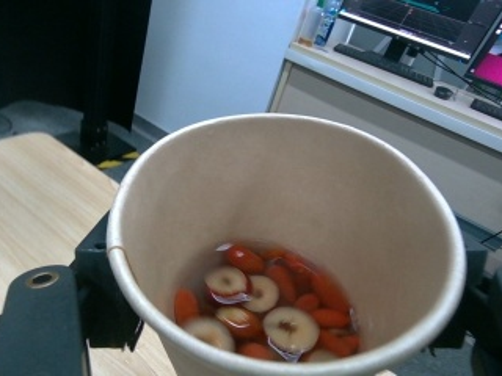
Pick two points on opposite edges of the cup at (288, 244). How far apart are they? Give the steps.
True size ≈ 7.2 cm
Edge pixels: (107, 244), (463, 244)
Size in pixels = 463 - 107 = 356 px
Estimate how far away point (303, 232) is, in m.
0.133
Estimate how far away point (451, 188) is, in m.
1.207
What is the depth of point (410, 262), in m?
0.083
